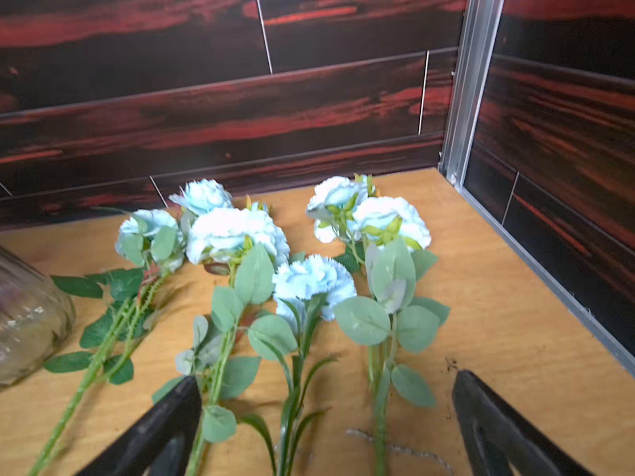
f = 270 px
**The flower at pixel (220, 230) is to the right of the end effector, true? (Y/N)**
N

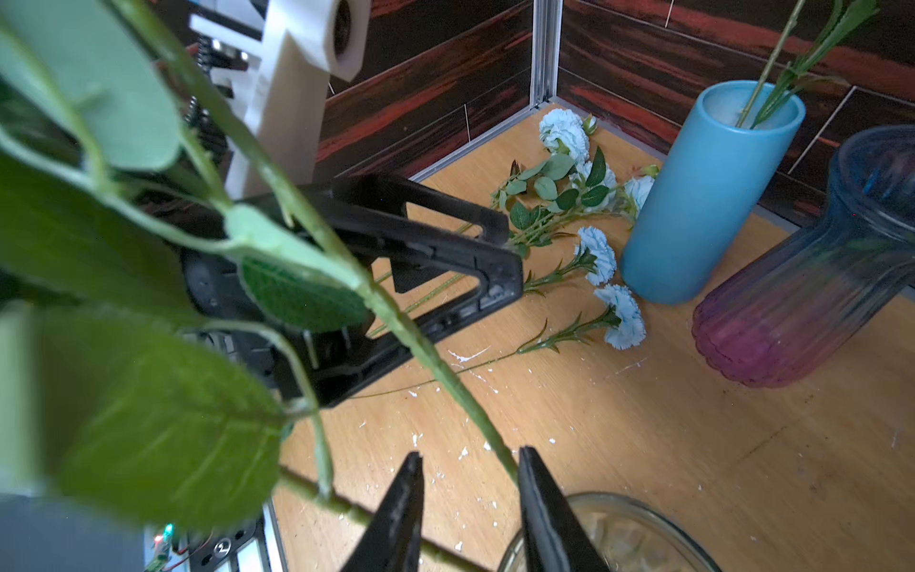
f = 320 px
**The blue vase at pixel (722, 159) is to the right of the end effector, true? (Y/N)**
Y

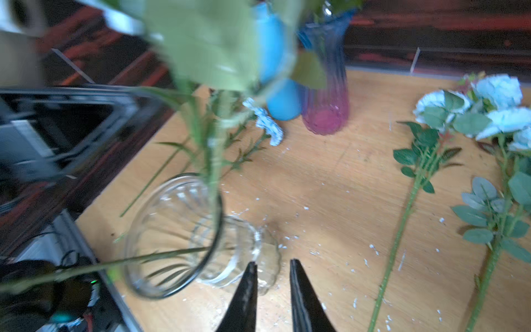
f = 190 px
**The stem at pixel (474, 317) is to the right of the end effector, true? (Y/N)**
Y

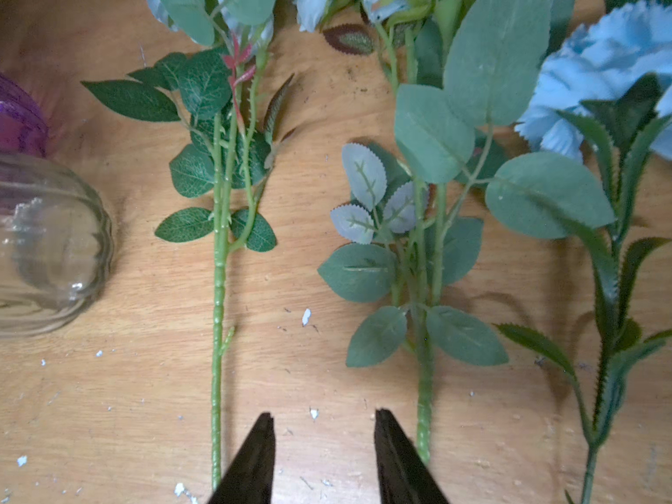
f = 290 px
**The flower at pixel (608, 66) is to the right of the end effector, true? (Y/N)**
Y

